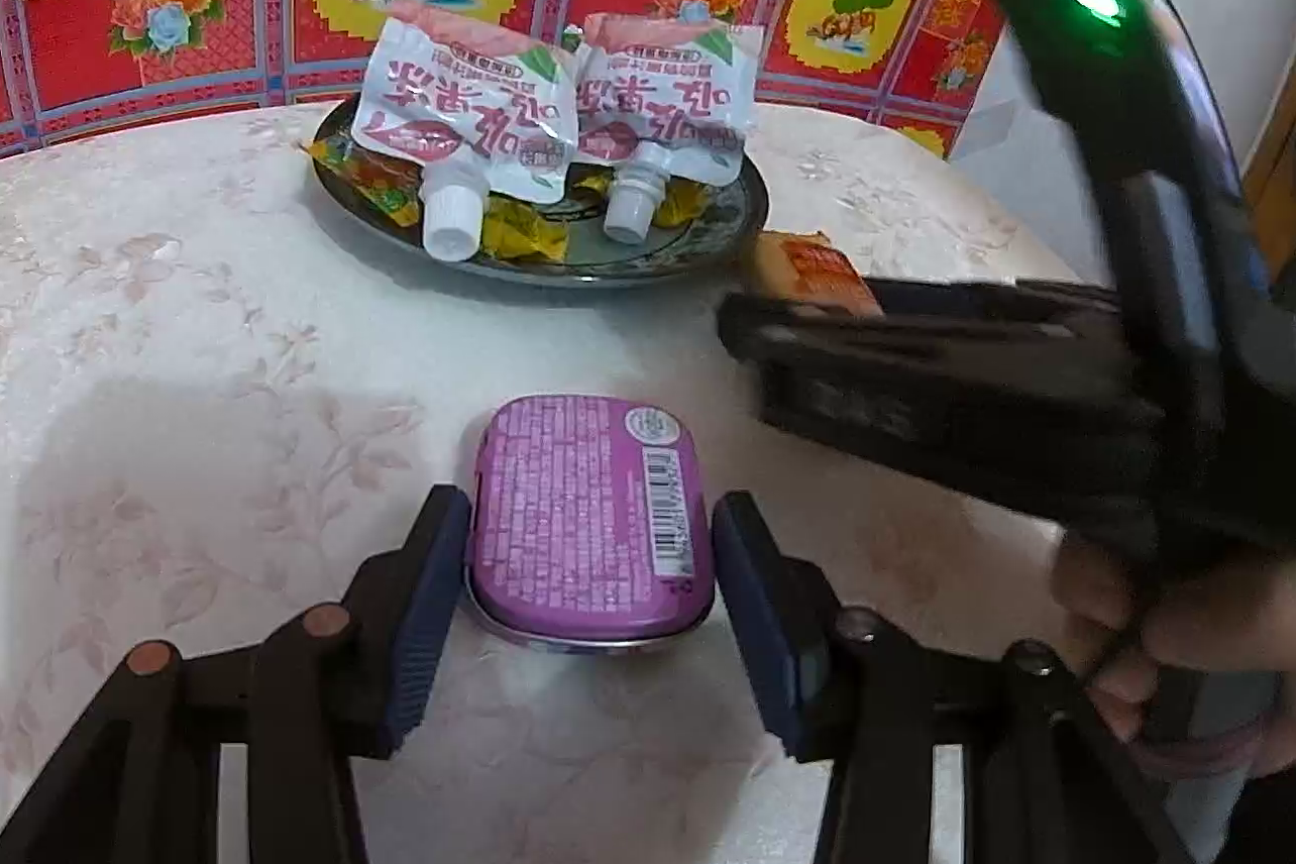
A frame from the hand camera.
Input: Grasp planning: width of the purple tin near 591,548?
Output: Looks like 0.045 m.
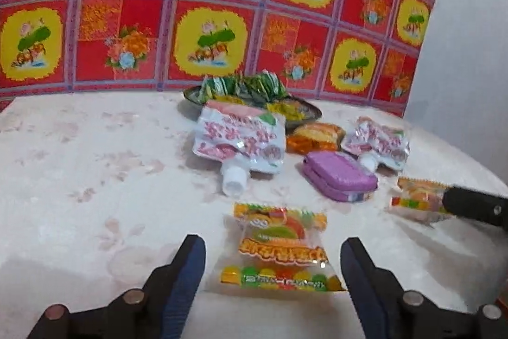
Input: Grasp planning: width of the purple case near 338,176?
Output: Looks like 0.059 m.
